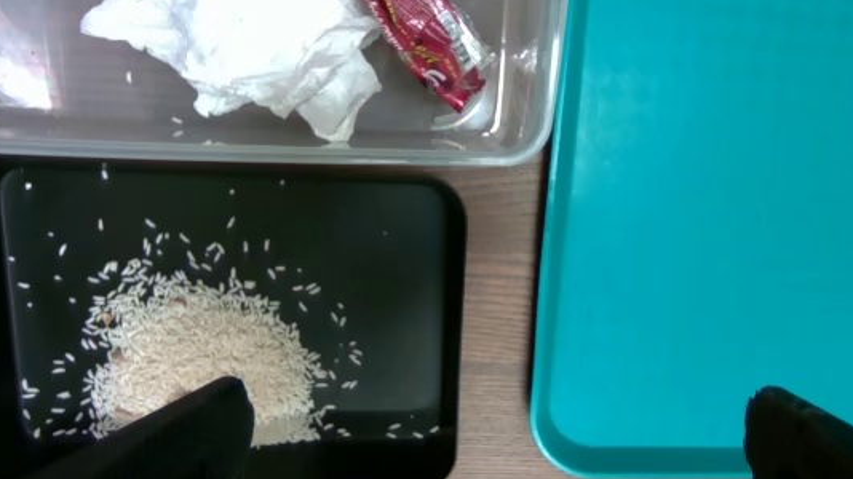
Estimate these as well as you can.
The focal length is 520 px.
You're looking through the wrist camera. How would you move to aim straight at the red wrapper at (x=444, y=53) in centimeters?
left: 2.9, then up: 3.4
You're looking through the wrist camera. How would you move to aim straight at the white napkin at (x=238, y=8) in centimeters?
left: 12.2, then up: 5.7
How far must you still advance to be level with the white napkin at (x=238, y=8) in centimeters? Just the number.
18.8
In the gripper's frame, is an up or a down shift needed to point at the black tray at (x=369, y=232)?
down
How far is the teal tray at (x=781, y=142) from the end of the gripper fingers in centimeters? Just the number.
30.7
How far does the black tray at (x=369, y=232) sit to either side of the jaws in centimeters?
left: 7.9
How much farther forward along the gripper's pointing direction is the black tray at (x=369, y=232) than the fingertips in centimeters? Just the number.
20.7
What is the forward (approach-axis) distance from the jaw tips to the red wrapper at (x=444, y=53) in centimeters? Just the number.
20.6
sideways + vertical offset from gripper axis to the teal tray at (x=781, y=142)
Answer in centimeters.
right: 17.9, then down: 2.6
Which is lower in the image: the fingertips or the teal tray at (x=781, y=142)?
the fingertips
